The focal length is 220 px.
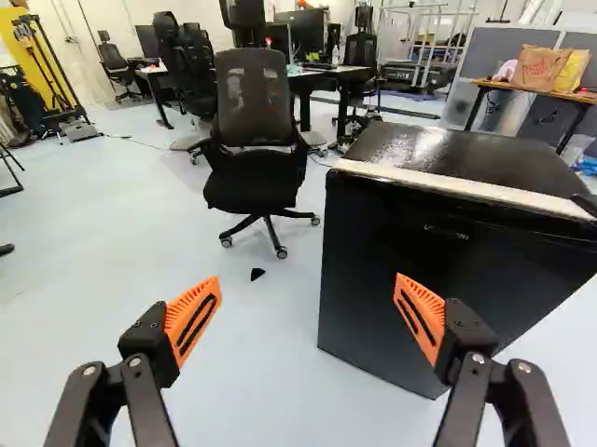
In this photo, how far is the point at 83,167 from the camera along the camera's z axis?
2.426 metres

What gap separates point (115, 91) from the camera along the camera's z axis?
487.6 centimetres

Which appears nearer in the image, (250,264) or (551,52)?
(250,264)

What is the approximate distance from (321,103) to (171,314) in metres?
5.036

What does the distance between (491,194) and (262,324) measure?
952mm

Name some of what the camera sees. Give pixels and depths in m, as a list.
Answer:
- office chair [252,177]: 1.077 m
- black fridge [373,242]: 0.475 m

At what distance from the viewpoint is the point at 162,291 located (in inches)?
45.24

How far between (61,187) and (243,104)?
234.7cm

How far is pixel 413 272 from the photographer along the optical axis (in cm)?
47.7

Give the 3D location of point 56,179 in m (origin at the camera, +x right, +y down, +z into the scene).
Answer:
(-2.581, -0.561, 2.200)

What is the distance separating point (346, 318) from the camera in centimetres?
69.9

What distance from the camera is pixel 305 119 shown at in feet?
7.156

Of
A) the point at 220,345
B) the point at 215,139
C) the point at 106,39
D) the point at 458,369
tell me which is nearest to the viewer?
the point at 458,369

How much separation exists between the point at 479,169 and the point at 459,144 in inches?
5.20

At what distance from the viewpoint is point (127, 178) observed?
2188mm

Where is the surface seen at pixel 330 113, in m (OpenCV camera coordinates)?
(0.394, -2.086, 3.831)

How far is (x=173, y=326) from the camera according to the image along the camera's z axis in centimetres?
12.2

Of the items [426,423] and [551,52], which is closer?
[426,423]
